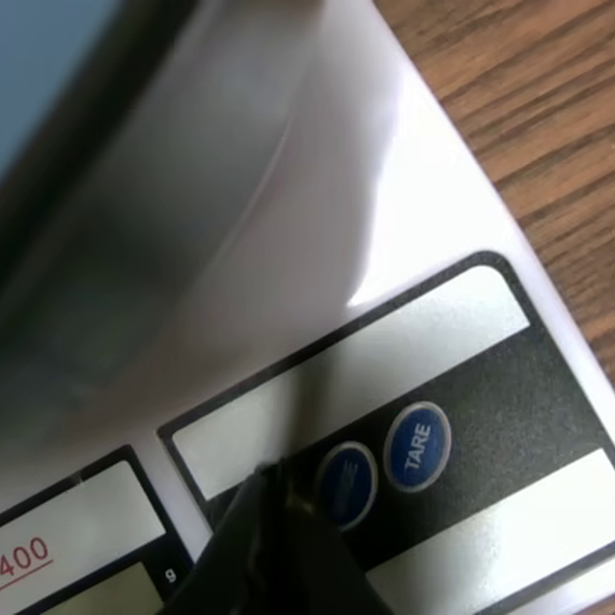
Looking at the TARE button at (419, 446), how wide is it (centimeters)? 1.1 centimeters
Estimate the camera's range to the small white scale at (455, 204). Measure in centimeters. 9.9 centimeters or so.
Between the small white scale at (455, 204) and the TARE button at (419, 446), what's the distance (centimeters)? ~4.3 centimeters
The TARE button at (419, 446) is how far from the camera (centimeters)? About 9.6 centimeters from the camera.
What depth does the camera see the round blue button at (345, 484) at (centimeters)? Somewhere near 9.7 centimeters.
